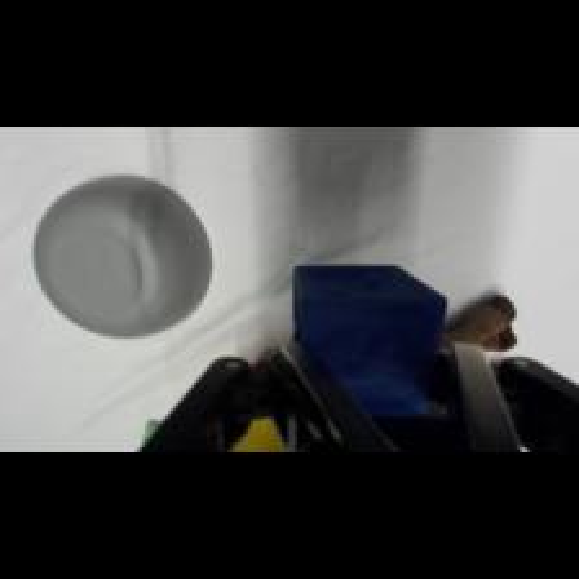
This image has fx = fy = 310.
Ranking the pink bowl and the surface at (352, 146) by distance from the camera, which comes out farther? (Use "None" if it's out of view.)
None

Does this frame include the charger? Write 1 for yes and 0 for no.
0

Point to the blue cube. (Use "None" if it's out of view.)
(368, 337)

